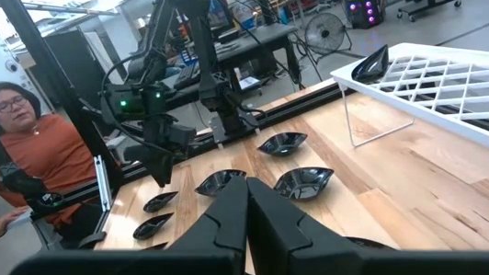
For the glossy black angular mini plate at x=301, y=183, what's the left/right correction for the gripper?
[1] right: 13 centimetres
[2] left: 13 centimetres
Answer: [1]
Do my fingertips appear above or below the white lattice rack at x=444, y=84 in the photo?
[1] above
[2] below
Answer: [2]
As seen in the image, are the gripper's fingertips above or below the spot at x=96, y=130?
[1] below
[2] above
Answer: [1]
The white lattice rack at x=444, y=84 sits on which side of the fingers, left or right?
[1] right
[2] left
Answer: [1]
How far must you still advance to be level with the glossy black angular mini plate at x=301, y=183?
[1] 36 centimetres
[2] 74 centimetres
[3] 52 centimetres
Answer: [1]
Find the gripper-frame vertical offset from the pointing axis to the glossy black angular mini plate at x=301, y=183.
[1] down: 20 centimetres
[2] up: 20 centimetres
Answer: [1]
